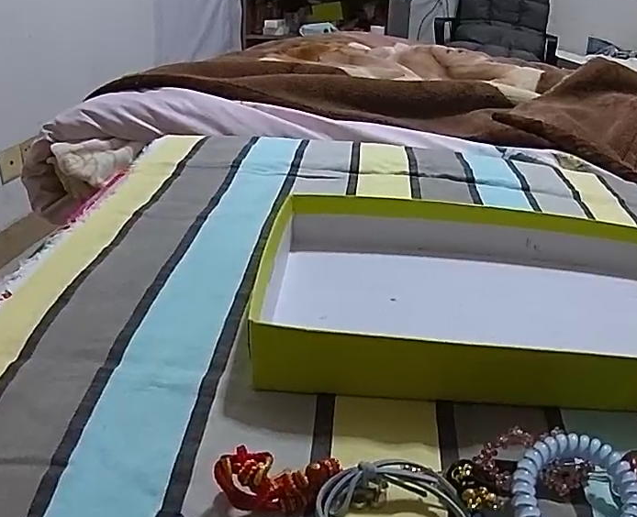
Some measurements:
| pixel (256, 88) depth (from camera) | 84.7 cm. |
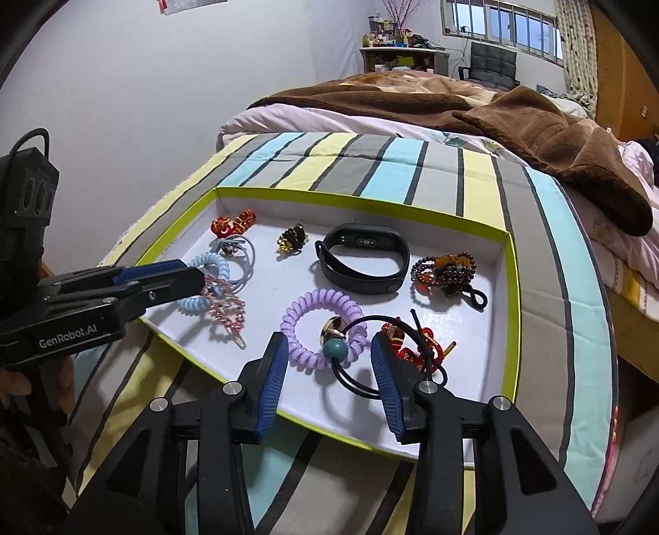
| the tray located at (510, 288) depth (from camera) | 12.4 cm. |
